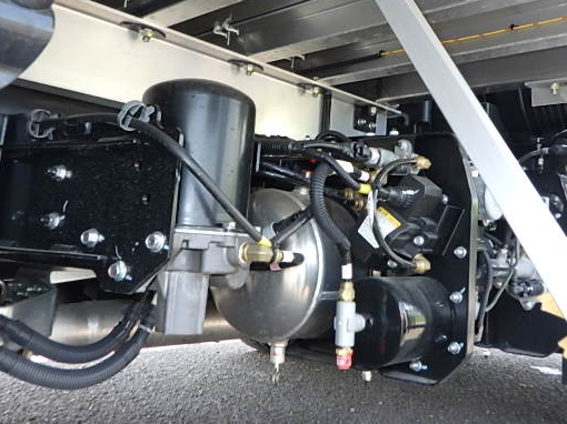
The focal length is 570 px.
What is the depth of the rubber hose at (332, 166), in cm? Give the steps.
Opposite edges: (308, 149), (360, 184)
Actual size: about 10.1 cm
Apparent size = sqrt((360 - 308)^2 + (184 - 149)^2) = 63 px
Depth = focal length * actual size / apparent size = 570 * 10.1 / 63 = 91.4 cm
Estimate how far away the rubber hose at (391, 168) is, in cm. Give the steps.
Opposite edges: (371, 184), (415, 157)
Actual size: about 9.4 cm
Apparent size = sqrt((415 - 371)^2 + (184 - 157)^2) = 52 px
Depth = focal length * actual size / apparent size = 570 * 9.4 / 52 = 103.0 cm
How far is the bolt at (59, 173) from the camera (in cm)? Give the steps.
Opposite edges: (46, 173), (72, 173)
Actual size: about 3.7 cm
Apparent size = 72 - 46 = 26 px
Depth = focal length * actual size / apparent size = 570 * 3.7 / 26 = 81.1 cm
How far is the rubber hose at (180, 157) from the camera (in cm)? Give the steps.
Opposite edges: (65, 117), (271, 245)
Actual size: about 30.4 cm
Apparent size = sqrt((271 - 65)^2 + (245 - 117)^2) = 243 px
Depth = focal length * actual size / apparent size = 570 * 30.4 / 243 = 71.3 cm
